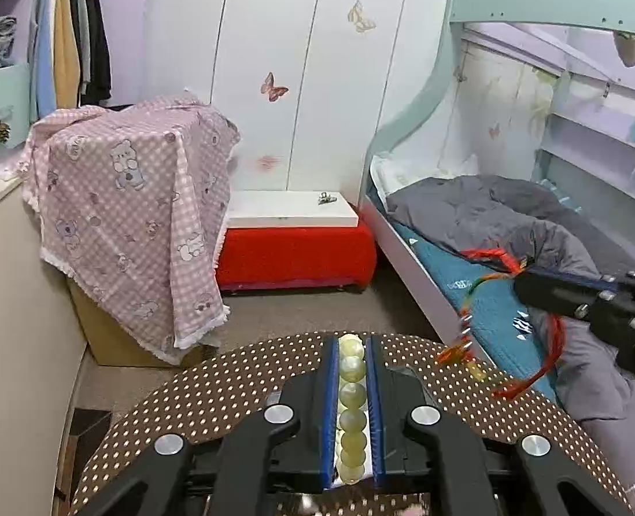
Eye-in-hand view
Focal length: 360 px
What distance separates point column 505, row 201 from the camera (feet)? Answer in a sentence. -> Point column 505, row 201 appears at a camera distance of 4.7 feet.
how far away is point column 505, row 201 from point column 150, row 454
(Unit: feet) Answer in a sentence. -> Measured point to point, point column 150, row 454 and point column 505, row 201 are 5.4 feet apart.
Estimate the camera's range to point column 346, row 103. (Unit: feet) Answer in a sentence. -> Point column 346, row 103 lies at roughly 5.1 feet from the camera.
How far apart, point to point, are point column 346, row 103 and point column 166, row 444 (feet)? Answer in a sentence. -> The 3D distance between point column 346, row 103 and point column 166, row 444 comes to 5.4 feet.
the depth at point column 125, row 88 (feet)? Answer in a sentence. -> Along the camera's viewing axis, point column 125, row 88 is 3.9 feet out.
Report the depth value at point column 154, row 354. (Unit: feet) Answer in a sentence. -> The z-distance from the camera to point column 154, row 354 is 3.7 feet.
